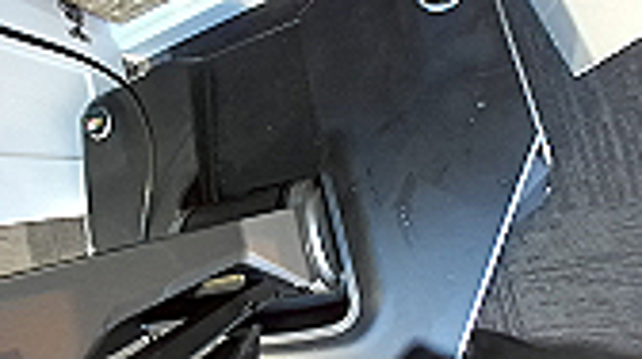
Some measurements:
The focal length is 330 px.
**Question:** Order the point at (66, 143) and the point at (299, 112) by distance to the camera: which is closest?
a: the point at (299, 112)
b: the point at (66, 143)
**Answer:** a

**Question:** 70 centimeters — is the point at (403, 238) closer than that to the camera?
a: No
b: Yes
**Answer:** b

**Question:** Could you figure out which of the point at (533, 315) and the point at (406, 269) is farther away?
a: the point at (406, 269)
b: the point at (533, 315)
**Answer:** b

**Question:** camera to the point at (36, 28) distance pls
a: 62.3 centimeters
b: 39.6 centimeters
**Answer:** a

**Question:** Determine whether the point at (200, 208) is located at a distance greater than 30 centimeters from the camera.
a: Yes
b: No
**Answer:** a

